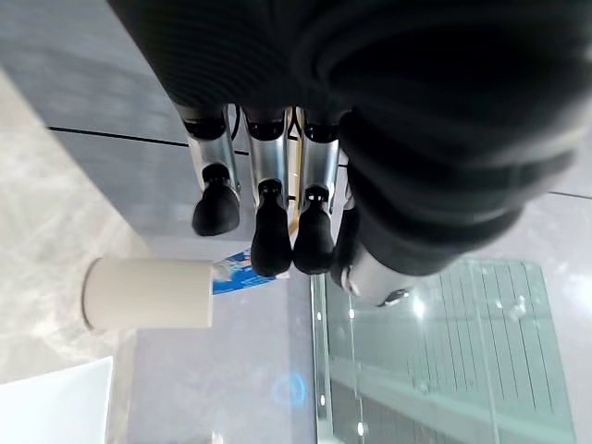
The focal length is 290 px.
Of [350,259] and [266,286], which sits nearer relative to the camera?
[350,259]

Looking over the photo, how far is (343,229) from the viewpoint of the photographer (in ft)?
0.357

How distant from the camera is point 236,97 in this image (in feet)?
0.270

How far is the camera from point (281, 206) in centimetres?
14.5

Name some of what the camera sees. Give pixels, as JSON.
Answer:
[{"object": "tube", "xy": [242, 274]}, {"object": "cup", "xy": [149, 294]}]

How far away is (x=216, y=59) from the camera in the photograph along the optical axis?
69 millimetres

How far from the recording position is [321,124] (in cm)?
11.9

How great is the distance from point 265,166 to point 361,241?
7.4cm

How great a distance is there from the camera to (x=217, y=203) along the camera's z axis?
0.423 ft

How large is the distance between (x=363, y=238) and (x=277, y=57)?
52 mm

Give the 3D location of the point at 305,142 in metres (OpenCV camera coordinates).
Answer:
(0.002, -0.041, 0.127)

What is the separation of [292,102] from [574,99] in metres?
0.059

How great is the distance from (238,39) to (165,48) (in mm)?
21

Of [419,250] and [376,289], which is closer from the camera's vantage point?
[419,250]

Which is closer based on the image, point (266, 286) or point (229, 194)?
point (229, 194)

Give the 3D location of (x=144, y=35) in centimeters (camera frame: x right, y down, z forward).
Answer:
(-3.6, -4.6, 6.7)

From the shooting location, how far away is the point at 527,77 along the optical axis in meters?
0.041

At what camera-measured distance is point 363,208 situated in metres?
0.077
